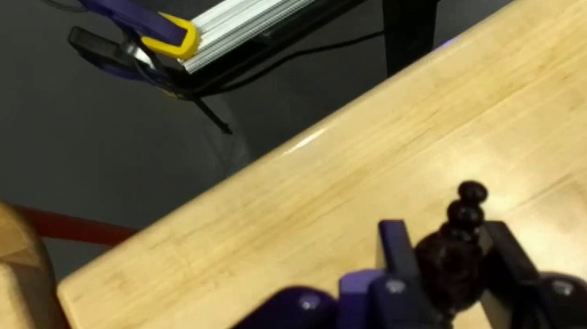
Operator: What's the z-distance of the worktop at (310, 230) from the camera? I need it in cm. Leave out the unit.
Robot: 32.0
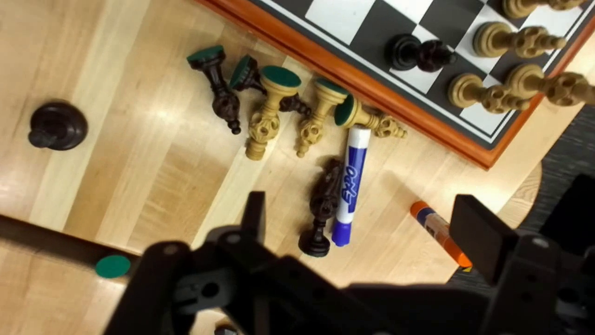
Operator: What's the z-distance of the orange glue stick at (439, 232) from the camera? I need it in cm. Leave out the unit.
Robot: 30.4
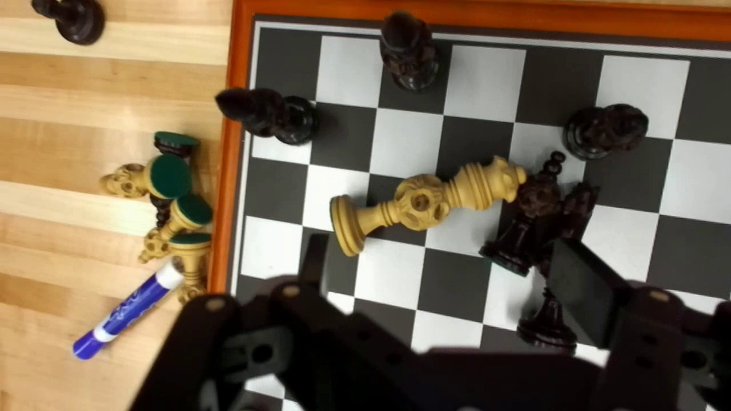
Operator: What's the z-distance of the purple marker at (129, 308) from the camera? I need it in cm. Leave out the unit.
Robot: 30.1
